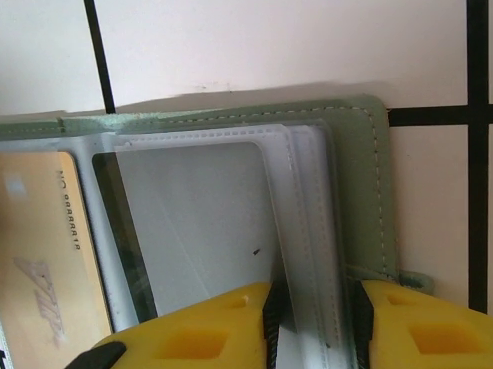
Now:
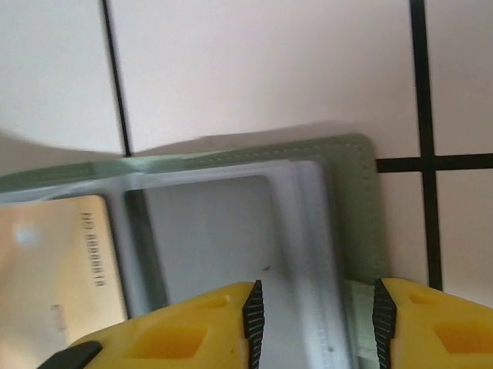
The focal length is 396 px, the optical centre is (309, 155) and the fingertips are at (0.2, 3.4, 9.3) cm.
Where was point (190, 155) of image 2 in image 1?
[169, 114]
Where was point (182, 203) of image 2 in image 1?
[160, 171]
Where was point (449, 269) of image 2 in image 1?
out of view
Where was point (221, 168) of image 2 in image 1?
[203, 131]
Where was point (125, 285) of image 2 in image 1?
[97, 253]
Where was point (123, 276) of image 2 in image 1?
[95, 243]
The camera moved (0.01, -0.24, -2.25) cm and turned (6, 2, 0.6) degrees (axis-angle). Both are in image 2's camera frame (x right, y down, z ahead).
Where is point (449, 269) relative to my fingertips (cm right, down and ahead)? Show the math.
Same point in image 1: out of view, so can't triangulate
Depth by eye ≈ 10.6 cm
Right of the camera = (x - centre x) · depth / focal length = (449 - 309) · 10.6 / 396 = 3.7 cm
Down from the camera = (y - centre y) · depth / focal length = (269 - 155) · 10.6 / 396 = 3.1 cm
Offset = (right, down, depth) - fingertips = (3.7, 3.1, 10.6) - (0.2, 3.4, 9.3) = (3.5, -0.3, 1.3) cm
Between the fingers? maybe
